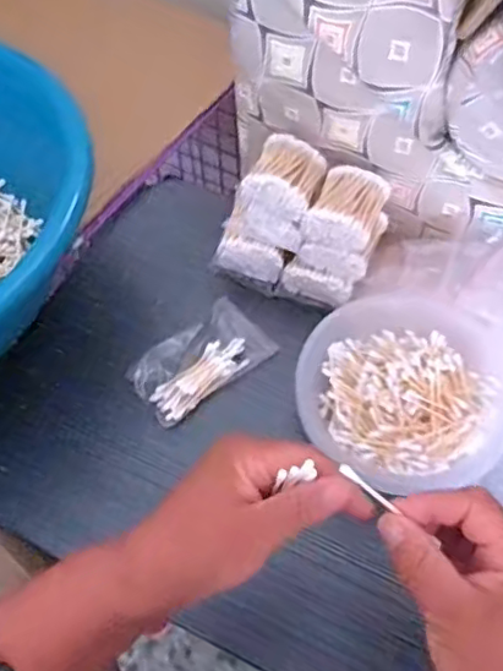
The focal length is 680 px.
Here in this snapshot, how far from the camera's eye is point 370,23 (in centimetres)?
47.9

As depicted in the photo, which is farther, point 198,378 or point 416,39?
point 198,378

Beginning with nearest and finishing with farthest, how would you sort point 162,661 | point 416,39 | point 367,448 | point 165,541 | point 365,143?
point 165,541
point 416,39
point 367,448
point 365,143
point 162,661

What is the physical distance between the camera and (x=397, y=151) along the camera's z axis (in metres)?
0.57

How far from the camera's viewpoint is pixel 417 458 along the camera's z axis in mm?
514

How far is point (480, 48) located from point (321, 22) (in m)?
0.12

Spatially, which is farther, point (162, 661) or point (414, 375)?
point (162, 661)

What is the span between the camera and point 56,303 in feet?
2.17

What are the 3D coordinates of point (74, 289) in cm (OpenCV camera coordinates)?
(-17.1, -4.5, 67.2)

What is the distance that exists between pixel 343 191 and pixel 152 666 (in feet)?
2.37

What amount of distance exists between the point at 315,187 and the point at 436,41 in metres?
0.16

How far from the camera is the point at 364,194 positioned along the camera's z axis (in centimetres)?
58.1

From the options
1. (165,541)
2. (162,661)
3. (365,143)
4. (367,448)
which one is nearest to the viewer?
(165,541)

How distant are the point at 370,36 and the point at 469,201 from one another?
17.5 cm

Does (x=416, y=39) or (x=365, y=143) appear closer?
(x=416, y=39)

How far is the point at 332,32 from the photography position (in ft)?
1.62

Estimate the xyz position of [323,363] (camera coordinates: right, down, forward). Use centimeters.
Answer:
(6.1, 2.2, 55.6)

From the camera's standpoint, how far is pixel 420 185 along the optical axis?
589mm

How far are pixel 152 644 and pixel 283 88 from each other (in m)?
0.78

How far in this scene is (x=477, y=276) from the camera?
0.59 m

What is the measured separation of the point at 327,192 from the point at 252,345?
0.15m

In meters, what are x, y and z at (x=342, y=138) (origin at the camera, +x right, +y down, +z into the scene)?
(0.081, -0.173, 0.590)

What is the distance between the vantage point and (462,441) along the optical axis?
0.52 meters
